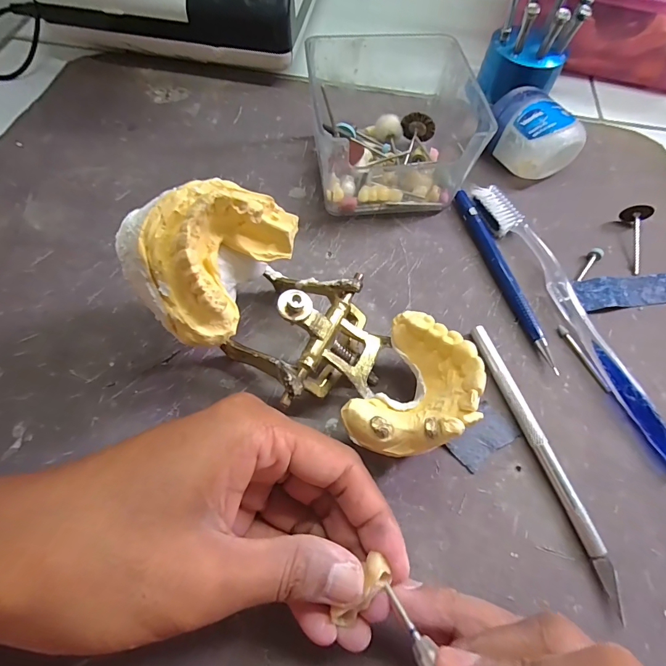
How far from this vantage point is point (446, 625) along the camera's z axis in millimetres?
129

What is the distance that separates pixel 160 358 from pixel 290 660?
0.145 meters

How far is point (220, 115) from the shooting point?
0.290 m

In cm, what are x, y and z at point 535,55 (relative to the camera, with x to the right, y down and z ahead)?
(14.9, -20.4, 28.0)

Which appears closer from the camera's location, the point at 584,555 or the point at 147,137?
the point at 584,555

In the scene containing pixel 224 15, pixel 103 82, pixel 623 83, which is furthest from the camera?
pixel 623 83

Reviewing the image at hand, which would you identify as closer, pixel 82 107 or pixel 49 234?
pixel 49 234

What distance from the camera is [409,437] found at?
15.3cm

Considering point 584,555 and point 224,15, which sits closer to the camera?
point 584,555

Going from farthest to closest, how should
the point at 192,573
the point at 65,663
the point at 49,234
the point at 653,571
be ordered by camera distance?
the point at 49,234 > the point at 653,571 > the point at 65,663 > the point at 192,573

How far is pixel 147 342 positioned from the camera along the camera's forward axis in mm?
203

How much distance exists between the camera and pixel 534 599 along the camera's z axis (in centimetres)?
16.2

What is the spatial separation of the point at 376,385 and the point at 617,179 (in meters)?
0.245

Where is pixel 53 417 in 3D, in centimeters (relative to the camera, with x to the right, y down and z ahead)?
(-13.5, 4.1, 18.5)

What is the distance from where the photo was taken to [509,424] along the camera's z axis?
0.193 meters

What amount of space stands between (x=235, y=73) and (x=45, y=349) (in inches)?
10.01

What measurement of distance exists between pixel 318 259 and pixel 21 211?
0.190 meters

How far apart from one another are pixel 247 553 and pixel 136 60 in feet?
1.236

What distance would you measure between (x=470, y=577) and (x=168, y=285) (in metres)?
0.174

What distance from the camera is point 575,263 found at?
24.3cm

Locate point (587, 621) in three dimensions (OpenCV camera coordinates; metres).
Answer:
(0.107, 0.121, 0.160)

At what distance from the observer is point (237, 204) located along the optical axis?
149 mm

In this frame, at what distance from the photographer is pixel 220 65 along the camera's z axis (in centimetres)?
30.6
